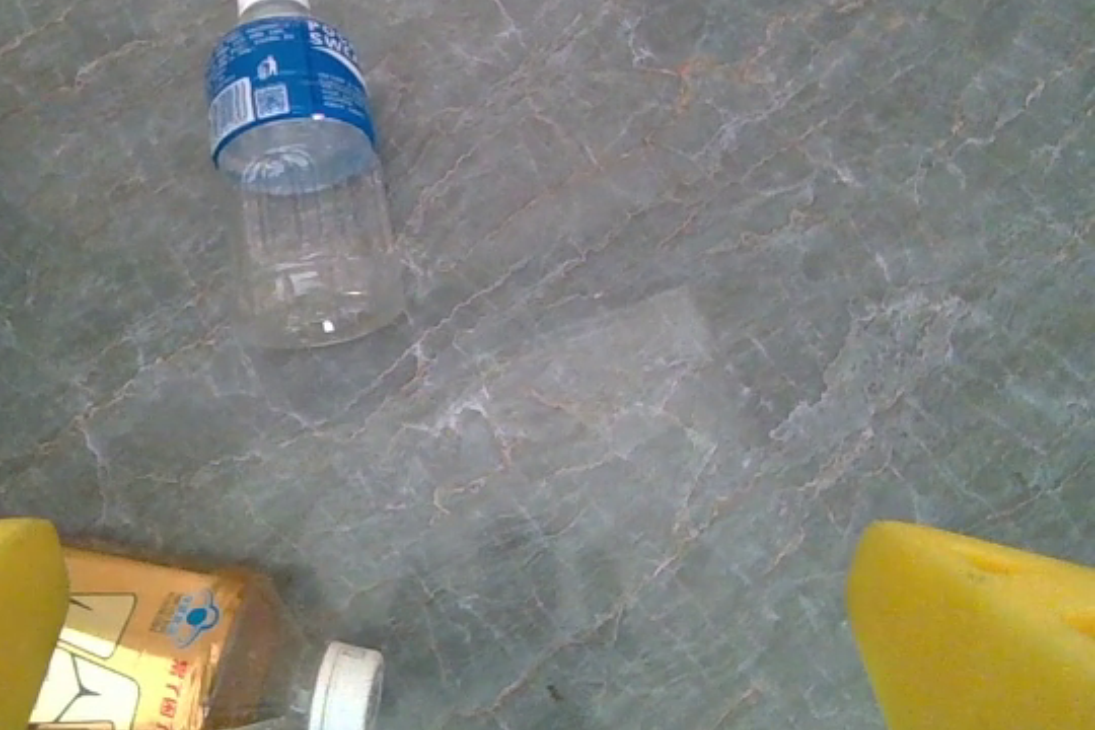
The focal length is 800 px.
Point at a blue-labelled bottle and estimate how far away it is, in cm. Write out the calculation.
Pixel: (295, 177)
Endpoints: (218, 171), (375, 138)
Apparent span = √((375 - 218)² + (171 - 138)²) = 160 px
Actual span ≈ 6.1 cm
Distance from the camera = focal length · actual span / apparent span = 800 · 6.1 / 160 = 30.5 cm
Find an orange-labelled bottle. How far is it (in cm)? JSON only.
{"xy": [142, 674], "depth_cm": 22.6}
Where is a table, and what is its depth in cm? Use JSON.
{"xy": [447, 653], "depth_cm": 28.1}
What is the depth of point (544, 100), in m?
0.356
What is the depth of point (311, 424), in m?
0.313
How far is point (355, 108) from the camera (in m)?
0.307
